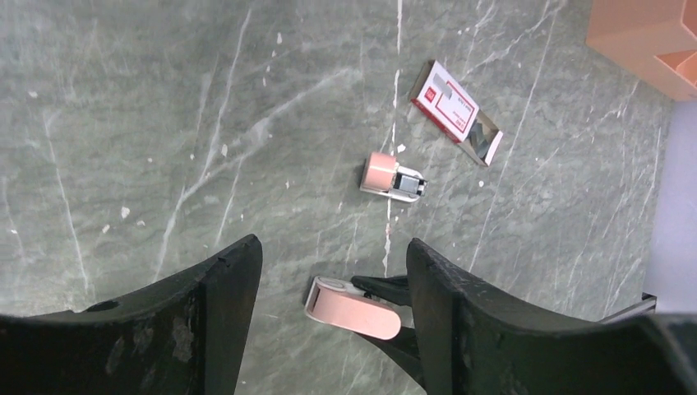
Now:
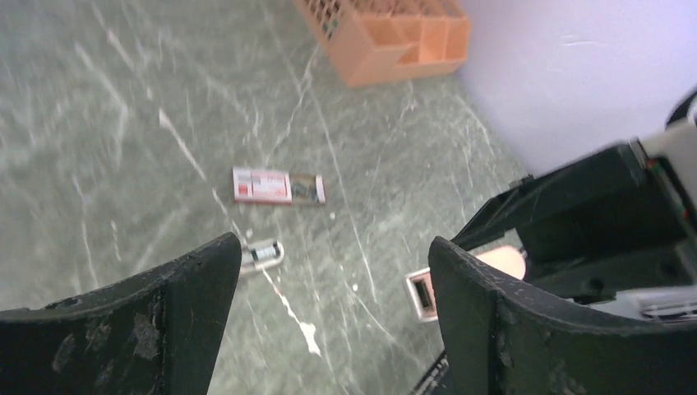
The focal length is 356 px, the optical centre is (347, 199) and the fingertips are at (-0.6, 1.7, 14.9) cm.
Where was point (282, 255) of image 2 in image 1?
[419, 196]
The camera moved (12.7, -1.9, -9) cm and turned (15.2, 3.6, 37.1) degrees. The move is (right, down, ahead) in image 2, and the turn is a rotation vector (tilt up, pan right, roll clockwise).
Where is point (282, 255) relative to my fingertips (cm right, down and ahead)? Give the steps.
In image 1: (419, 196)
Lens distortion: small
Without the rotation = (419, 196) rotated by (-15.2, -3.6, -37.1) degrees = (412, 248)
Shift in x = 412 - 282 = 130 px
Pixels from centre = 412 - 347 = 65 px
Depth = (focal length × move right - pixels from centre × move ahead) / shift = (356 × 12.7 - 65 × (-9)) / 130 = (4521.2 - (-585)) / 130 = 5106.2 / 130 = 39.3 cm
Right of the camera = (x - centre x) × depth / focal length = (282 - 347) × 39.3 / 356 = -7.2 cm
Down from the camera = (y - centre y) × depth / focal length = (255 - 199) × 39.3 / 356 = 6.2 cm
From the fingertips = (right, down, depth) - fingertips = (-7.2, 6.2, 39.3) - (-0.6, 1.7, 14.9) = (-6.6, 4.5, 24.4) cm
Is that point where the fingertips would close? no
